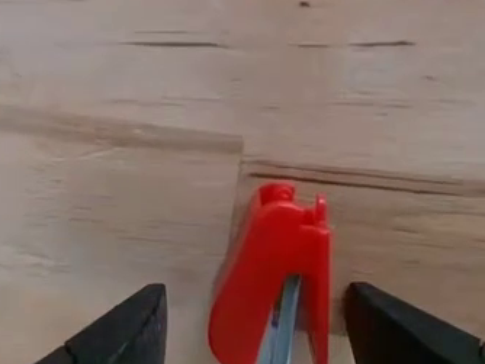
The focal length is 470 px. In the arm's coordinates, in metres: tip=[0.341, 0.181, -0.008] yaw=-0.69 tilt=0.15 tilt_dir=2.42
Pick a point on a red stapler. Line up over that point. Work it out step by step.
Red stapler: at (275, 286)
Spot straight below the gripper: (265, 302)
Error right in the image ≈ 0.002 m
Error up in the image ≈ 0.007 m
Image right, in the arm's axes = (cos(yaw), sin(yaw)) = (cos(-0.69), sin(-0.69)) = (0.771, -0.637)
Image up, in the arm's axes = (-sin(yaw), cos(yaw)) = (0.637, 0.771)
Move = error right * image right + error up * image up = 0.002 * (0.771, -0.637) + 0.007 * (0.637, 0.771) = (0.006, 0.004) m
Goal = tip + move = (0.341, 0.181) + (0.006, 0.004) = (0.347, 0.185) m
Distance to move = sqrt(0.006^2 + 0.004^2) = 0.007 m
Lined up to begin with (within 0.02 m)? 0.007 < 0.02, so yes
